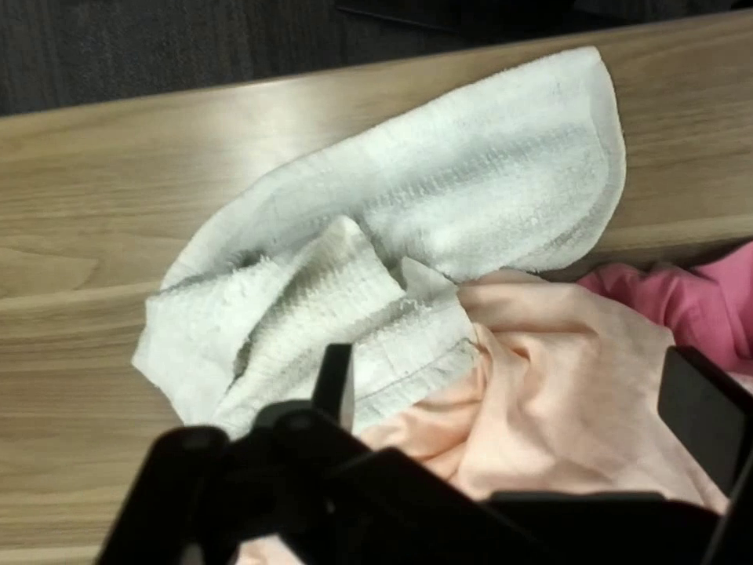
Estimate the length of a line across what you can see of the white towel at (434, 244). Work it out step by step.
Real size: about 28.0 cm
Edge pixels: (149, 378), (623, 156)
Apparent size = sqrt((623 - 149)^2 + (378 - 156)^2) = 523 px
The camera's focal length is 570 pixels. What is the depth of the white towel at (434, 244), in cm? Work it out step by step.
Depth = focal length * real size / apparent size = 570 * 28.0 / 523 = 30.5 cm
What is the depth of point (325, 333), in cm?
27.9
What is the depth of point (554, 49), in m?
0.308
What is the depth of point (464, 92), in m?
0.313
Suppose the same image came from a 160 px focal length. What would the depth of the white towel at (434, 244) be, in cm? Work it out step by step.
Depth = focal length * real size / apparent size = 160 * 28.0 / 523 = 8.6 cm
